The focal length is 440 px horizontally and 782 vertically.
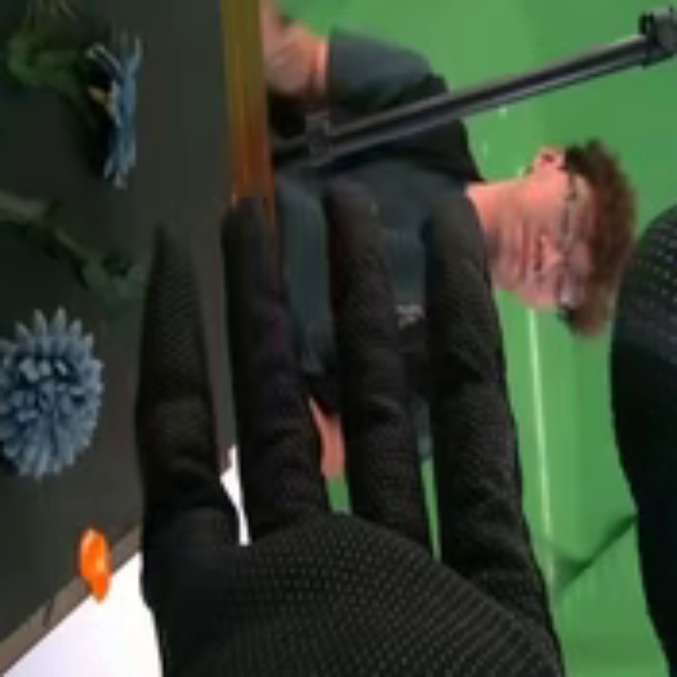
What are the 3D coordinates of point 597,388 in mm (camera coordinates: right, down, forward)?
(792, 87, 1328)

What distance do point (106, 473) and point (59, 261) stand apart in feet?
0.200

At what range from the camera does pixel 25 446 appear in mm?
165

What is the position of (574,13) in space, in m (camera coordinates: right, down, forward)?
(0.733, -0.568, 1.330)

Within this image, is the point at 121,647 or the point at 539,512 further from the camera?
the point at 539,512

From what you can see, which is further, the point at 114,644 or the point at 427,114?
the point at 427,114

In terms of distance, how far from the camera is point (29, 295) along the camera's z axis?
178 millimetres

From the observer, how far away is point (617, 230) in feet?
2.319

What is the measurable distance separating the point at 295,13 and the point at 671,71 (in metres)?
1.168

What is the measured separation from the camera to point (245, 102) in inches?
17.65

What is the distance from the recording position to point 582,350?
133.5 centimetres

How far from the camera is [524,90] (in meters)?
0.503

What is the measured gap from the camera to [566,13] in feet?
4.375

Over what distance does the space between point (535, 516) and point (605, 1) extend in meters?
0.918

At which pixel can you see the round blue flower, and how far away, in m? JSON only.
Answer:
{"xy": [44, 396], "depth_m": 0.167}

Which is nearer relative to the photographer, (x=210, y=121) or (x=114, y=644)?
(x=114, y=644)

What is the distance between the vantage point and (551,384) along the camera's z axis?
1.347 meters
